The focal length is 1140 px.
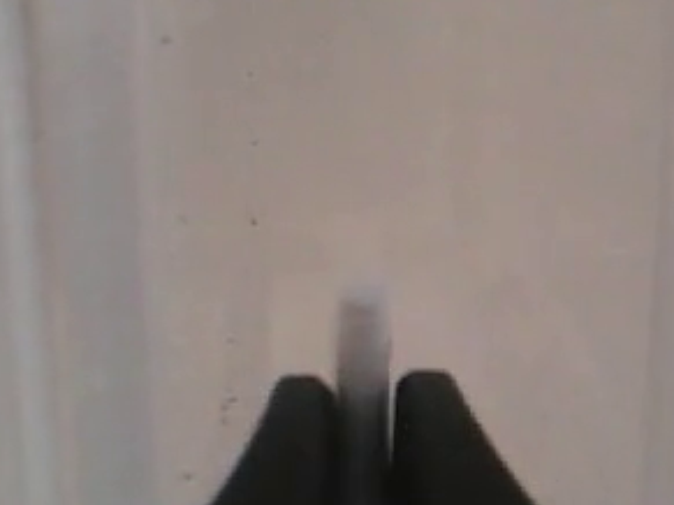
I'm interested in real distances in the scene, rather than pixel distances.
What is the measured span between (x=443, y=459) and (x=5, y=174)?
0.200 ft

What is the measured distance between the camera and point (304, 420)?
0.105 metres

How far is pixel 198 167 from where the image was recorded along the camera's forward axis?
0.428ft

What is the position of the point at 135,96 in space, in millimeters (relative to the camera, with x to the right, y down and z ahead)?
(-23, -17, 127)

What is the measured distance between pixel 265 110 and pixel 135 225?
2.0 cm

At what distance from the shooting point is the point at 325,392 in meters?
0.114

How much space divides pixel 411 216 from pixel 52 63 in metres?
0.044

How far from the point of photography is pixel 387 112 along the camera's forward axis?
0.129 metres

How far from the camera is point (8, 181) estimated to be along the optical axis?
0.129 metres

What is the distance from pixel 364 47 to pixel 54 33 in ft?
0.112

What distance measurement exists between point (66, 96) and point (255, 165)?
22 mm

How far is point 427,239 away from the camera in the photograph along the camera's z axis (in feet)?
0.437

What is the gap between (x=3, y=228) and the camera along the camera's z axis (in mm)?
130

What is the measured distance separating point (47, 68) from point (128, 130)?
0.011 m

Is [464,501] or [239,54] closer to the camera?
[464,501]

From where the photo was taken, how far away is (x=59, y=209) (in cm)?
13.0

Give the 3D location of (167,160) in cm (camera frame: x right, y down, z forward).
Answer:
(-1.9, -1.0, 13.0)

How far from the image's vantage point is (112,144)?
129mm

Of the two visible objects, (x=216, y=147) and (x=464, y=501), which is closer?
(x=464, y=501)

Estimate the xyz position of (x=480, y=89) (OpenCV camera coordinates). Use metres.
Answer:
(0.016, -0.018, 0.127)
